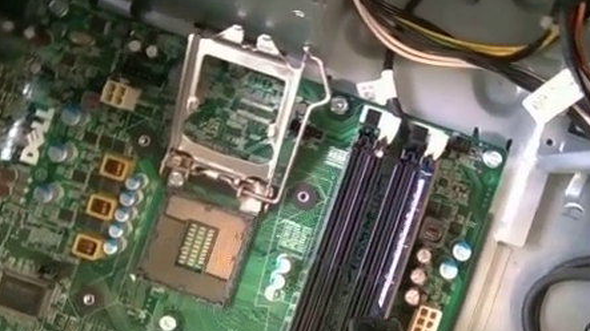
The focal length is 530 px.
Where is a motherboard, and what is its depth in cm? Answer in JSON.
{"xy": [127, 270], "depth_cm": 23.4}
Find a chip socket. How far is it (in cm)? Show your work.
Location: (195, 253)
Edges: (153, 232), (241, 263)
Size in the image = sqrt((241 - 153)**2 + (263 - 232)**2) = 93 px
True size ~ 4.1 cm
Distance = focal length * true size / size in the image = 530 * 4.1 / 93 = 23.4 cm
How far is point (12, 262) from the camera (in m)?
0.23
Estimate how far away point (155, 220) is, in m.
0.23
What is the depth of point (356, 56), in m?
0.24
